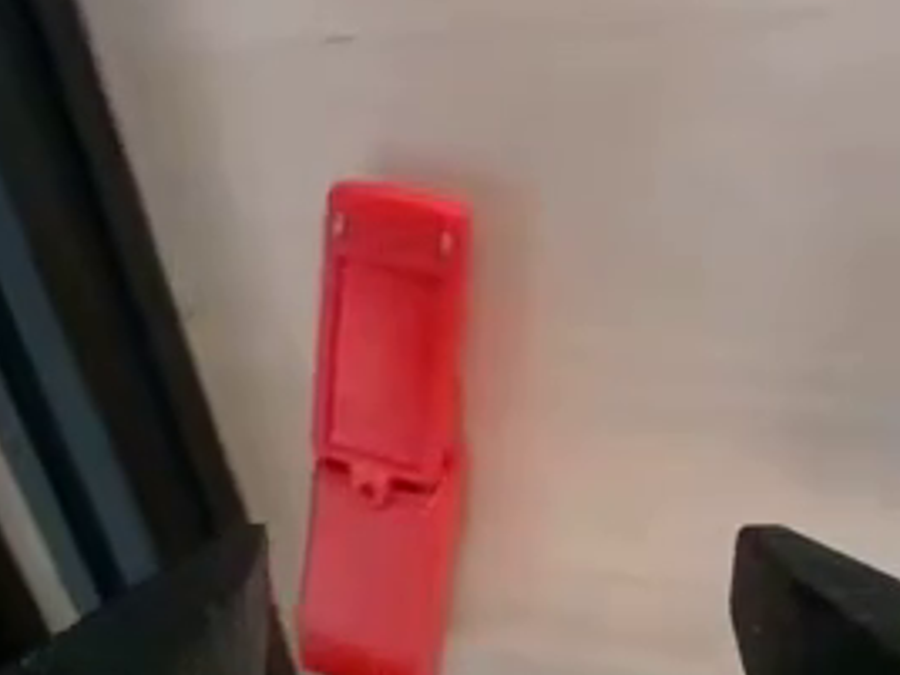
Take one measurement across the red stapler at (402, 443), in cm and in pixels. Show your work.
Real size: about 2.1 cm
Opposite edges: (314, 438), (464, 447)
Apparent size = sqrt((464 - 314)^2 + (447 - 438)^2) = 150 px
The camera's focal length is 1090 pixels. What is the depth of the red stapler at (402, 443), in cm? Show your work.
Distance = focal length * real size / apparent size = 1090 * 2.1 / 150 = 15.3 cm
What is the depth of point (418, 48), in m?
0.13
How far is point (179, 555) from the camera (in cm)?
18.8
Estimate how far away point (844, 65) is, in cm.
11.1
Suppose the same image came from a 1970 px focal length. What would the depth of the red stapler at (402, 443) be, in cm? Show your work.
Distance = focal length * real size / apparent size = 1970 * 2.1 / 150 = 27.6 cm
